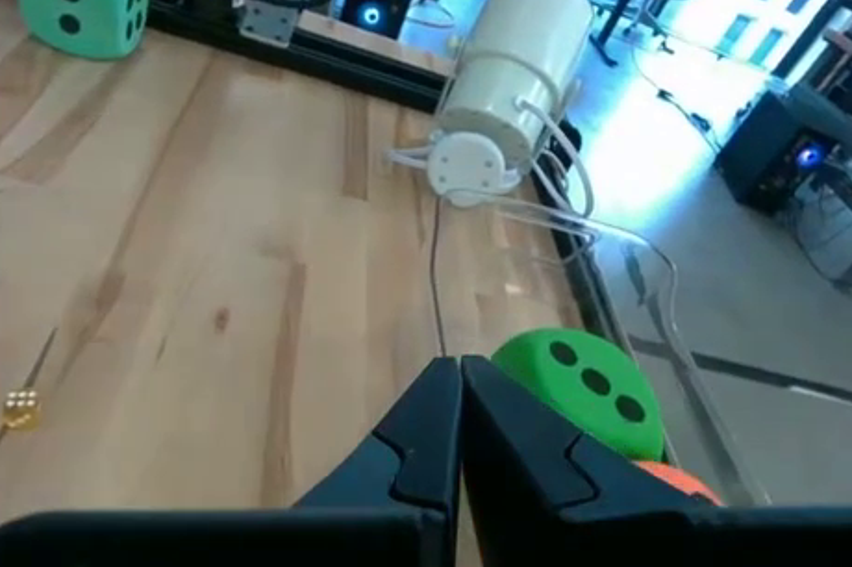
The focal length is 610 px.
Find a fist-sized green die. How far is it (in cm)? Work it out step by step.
Pixel: (575, 371)
Endpoints: (525, 333), (664, 435)
Apparent size = sqrt((664 - 525)^2 + (435 - 333)^2) = 172 px
Physical size: about 8.6 cm
Depth = focal length * physical size / apparent size = 610 * 8.6 / 172 = 30.5 cm
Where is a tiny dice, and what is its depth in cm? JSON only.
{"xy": [19, 414], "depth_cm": 27.7}
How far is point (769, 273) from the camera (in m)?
2.744
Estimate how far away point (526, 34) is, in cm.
52.5
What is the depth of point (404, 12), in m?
2.218
